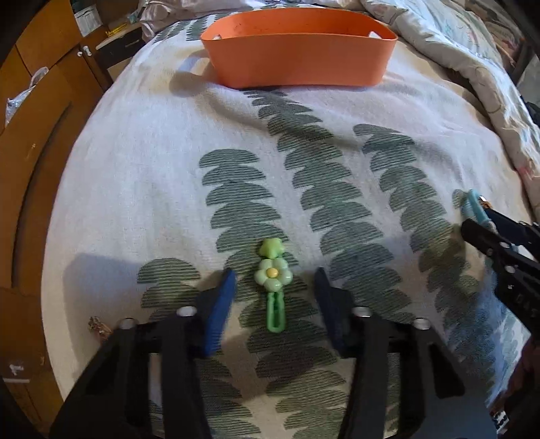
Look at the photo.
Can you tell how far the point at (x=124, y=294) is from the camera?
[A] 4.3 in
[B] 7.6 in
[A] 4.3 in
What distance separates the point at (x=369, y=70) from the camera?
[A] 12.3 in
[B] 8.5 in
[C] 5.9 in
[C] 5.9 in
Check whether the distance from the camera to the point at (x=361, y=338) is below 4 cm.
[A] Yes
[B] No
[B] No
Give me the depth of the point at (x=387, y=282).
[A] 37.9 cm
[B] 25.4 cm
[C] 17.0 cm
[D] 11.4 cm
[D] 11.4 cm
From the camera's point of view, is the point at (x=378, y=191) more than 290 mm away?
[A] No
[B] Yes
[A] No
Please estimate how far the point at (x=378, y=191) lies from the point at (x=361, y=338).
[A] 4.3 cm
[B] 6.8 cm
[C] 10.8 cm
[C] 10.8 cm
